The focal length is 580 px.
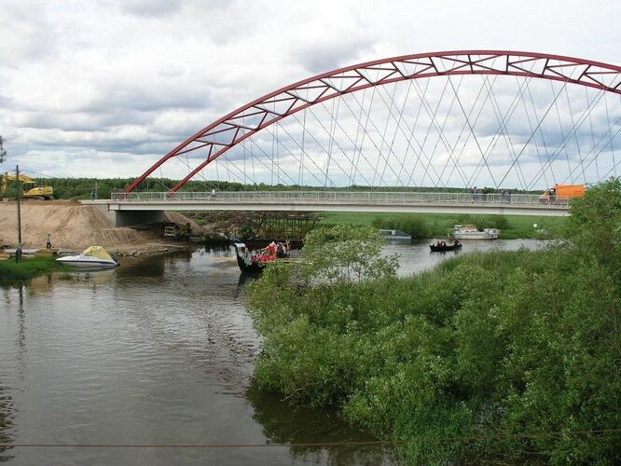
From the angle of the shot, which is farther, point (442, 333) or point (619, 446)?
point (442, 333)

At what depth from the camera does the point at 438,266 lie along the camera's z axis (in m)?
36.2

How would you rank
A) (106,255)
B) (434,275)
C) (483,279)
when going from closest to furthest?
(483,279)
(434,275)
(106,255)

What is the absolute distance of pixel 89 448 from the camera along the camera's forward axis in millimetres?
15523

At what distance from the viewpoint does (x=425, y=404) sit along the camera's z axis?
1619cm

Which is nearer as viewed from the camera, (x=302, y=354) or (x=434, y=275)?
(x=302, y=354)

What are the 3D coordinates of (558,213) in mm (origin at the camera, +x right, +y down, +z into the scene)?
(17177, -1326, 40031)

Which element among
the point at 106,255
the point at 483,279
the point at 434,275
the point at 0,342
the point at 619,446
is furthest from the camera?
the point at 106,255

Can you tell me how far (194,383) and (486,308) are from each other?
34.1 ft

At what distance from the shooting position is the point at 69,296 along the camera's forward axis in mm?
34969

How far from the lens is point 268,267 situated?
23.5m

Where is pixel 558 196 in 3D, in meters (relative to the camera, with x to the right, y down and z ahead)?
(19.17, -2.84, 44.50)

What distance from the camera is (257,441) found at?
53.1 feet

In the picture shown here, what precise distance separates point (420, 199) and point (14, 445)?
35.2 meters

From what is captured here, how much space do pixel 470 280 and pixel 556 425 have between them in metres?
7.24

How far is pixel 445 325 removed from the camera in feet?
67.4

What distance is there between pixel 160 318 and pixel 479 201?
81.9 ft

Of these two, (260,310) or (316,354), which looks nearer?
(316,354)

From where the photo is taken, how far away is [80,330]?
2698cm

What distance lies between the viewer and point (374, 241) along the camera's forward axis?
77.5ft

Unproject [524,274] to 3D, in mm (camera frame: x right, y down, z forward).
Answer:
(5882, 1141, 15859)

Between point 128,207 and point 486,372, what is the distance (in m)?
52.1

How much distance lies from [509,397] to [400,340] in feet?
13.9
